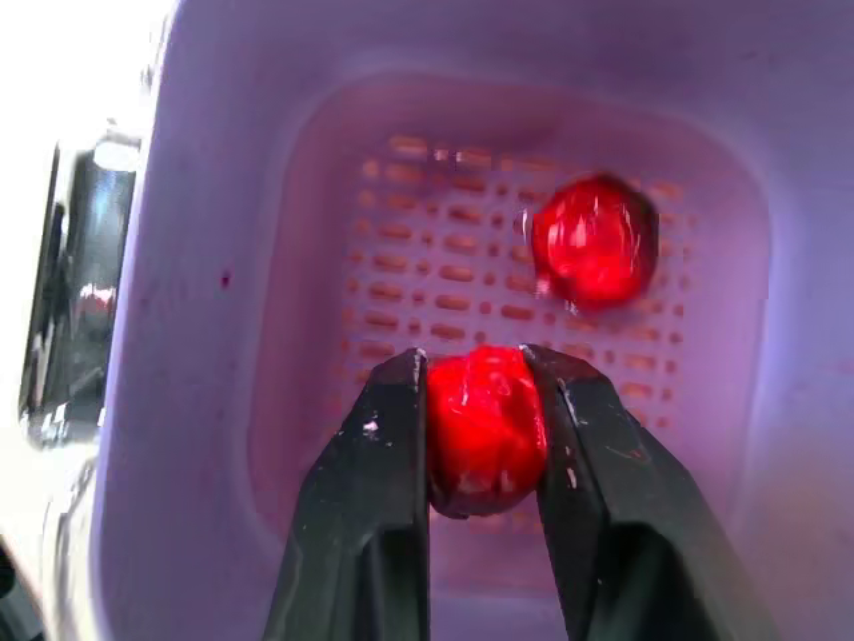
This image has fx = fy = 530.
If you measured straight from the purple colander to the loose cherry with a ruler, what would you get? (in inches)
around 3.8 in
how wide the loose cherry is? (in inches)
around 1.4 in
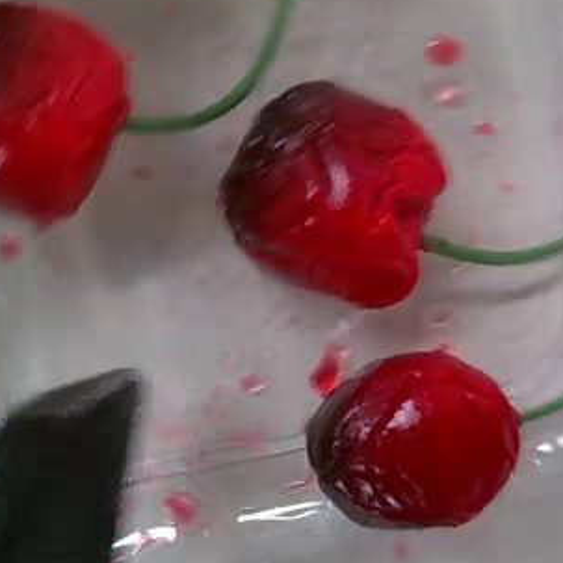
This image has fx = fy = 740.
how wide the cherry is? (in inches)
around 1.2 in
